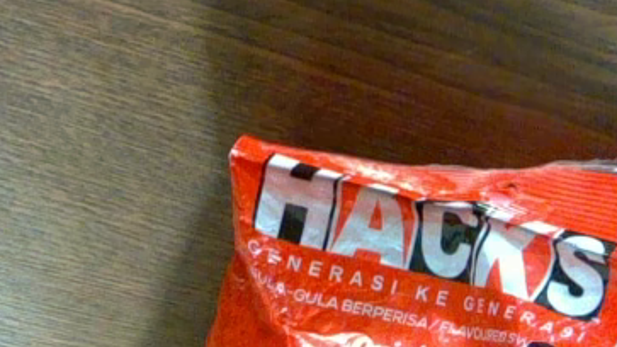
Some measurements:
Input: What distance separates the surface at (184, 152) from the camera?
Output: ~14.0 centimetres.
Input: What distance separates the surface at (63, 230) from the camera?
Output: ~14.8 centimetres.
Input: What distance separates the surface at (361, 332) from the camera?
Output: ~12.4 centimetres.
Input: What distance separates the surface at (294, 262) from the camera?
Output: ~12.0 centimetres.
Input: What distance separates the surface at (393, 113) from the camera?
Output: ~13.7 centimetres.
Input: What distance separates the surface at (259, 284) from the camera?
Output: ~12.1 centimetres.
